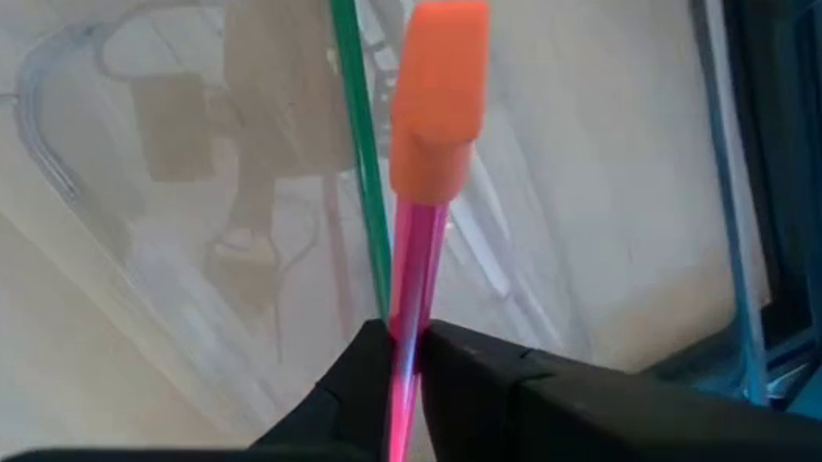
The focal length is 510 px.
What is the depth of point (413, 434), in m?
0.23
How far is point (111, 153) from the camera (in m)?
0.16
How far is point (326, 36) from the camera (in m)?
0.16
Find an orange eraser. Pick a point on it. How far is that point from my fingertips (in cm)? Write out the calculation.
Where the fingertips would meet: pixel (397, 351), depth ≈ 10.9 cm
Orange eraser: pixel (438, 105), depth ≈ 5.7 cm
Forward = object depth - fingertip depth = 5.7 - 10.9 = -5.2 cm
Right of the fingertips ≈ 0.0 cm
Down from the fingertips ≈ -3.7 cm
Straight-line distance = sqrt(forward^2 + right^2 + down^2) = sqrt((-5.2)^2 + 0.0^2 + (-3.7)^2) = 6.4 cm
